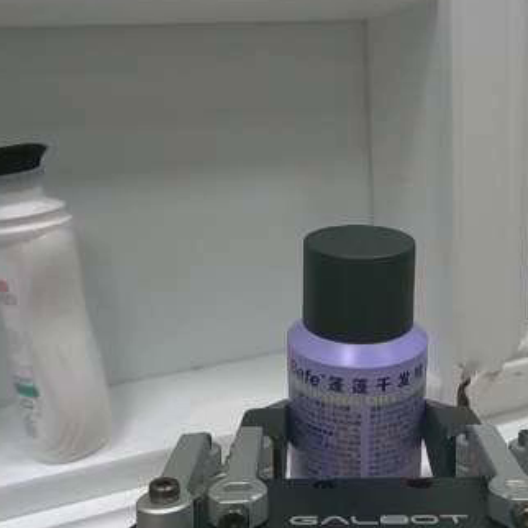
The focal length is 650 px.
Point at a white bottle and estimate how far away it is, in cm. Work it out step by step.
Position in the image: (28, 233)
Edge pixels: (7, 147), (78, 457)
Apparent size = √((78 − 7)² + (457 − 147)²) = 318 px
Actual size ≈ 15.4 cm
Distance = focal length × actual size / apparent size = 650 × 15.4 / 318 = 31.5 cm
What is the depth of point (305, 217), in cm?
42.8
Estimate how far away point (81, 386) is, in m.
0.32
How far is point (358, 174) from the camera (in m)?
0.43
